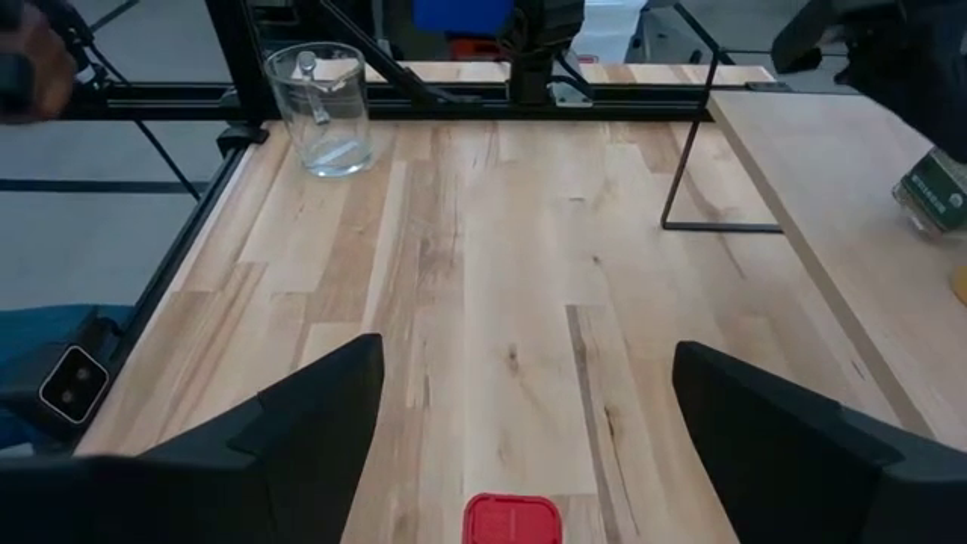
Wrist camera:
Identify whether the end effector should move up or down in the wrist image to point at the lid at <505, 519>. down
Given the gripper's current pointing direction, how far ahead of the fingertips is the lid at <505, 519>? Roughly is fine. 87 mm
How far should the hand move laterally to line up with the lid at <505, 519>? Roughly is fine. 1 mm to the left
